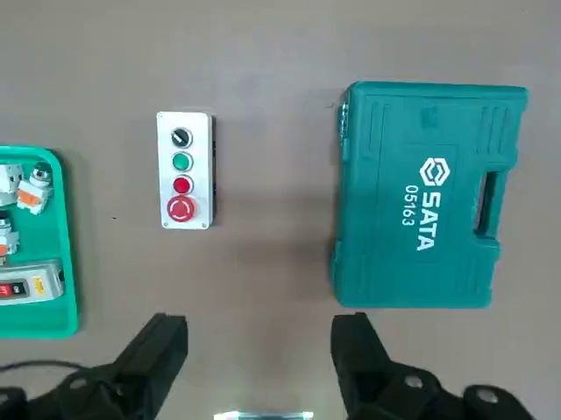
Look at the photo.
Input: The red emergency stop button near (181, 208) — depth?
Options: 48.7 cm | 94.3 cm
Output: 48.7 cm
Input: Looking at this photo, is pixel (102, 130) farther from the camera than pixel (210, 383)?
Options: No | Yes
Output: No
Input: Tell me which of pixel (81, 123) and pixel (316, 369) sits nearer to the lens.
Options: pixel (81, 123) | pixel (316, 369)
Output: pixel (81, 123)
Input: Estimate the true distance between the white button box near (184, 171) and the red emergency stop button near (181, 208).
Options: 5.4 cm | 3.1 cm
Output: 5.4 cm
